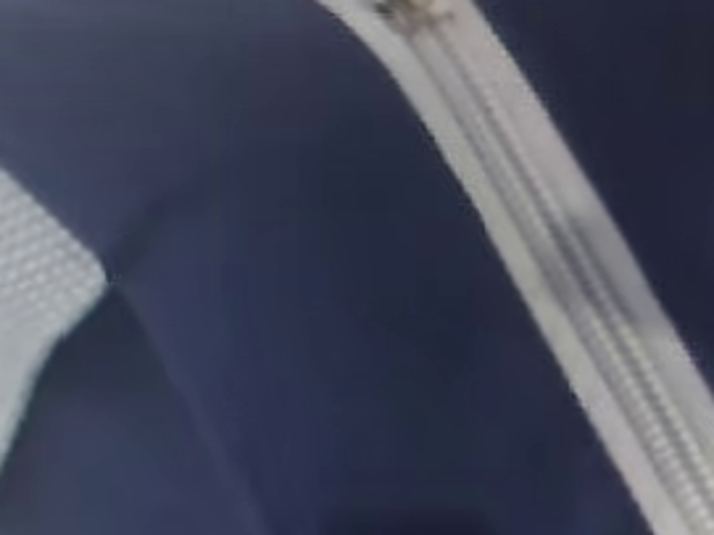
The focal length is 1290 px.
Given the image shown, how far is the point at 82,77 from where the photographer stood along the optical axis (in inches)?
6.40

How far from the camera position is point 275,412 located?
14.8cm

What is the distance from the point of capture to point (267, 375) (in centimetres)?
15.0

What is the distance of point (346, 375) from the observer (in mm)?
151

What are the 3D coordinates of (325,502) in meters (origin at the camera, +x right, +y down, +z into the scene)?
(-0.004, 0.026, 0.145)

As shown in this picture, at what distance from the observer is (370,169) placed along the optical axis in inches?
6.37

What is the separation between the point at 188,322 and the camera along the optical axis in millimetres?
151

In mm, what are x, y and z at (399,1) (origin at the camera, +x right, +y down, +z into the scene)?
(6, -34, 168)

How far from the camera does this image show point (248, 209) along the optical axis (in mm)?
157

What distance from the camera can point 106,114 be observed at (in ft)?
0.526

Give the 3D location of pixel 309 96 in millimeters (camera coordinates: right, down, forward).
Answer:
(-6, -21, 165)

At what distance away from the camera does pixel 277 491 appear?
5.71 inches
